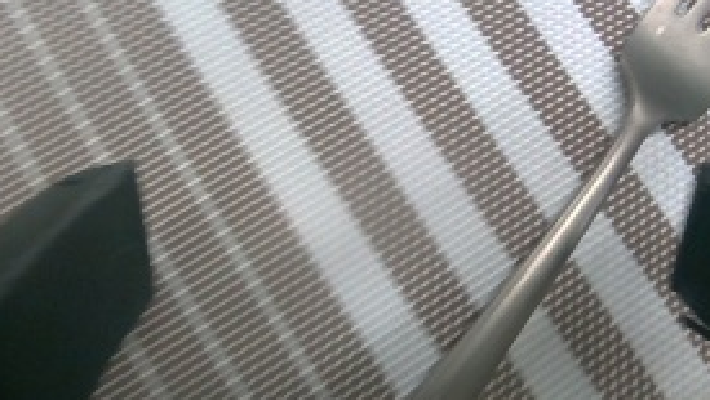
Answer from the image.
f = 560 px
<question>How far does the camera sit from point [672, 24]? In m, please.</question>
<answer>Approximately 0.126 m.</answer>
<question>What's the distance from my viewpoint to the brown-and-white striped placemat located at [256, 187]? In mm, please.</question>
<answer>Approximately 115 mm.</answer>
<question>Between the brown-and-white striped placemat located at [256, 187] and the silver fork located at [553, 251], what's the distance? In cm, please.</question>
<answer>Approximately 6.2 cm.</answer>
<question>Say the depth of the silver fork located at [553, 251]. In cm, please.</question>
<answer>Approximately 11.3 cm.</answer>
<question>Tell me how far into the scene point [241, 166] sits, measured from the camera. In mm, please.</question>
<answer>Approximately 116 mm.</answer>
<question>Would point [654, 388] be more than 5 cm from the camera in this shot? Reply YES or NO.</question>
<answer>YES.</answer>
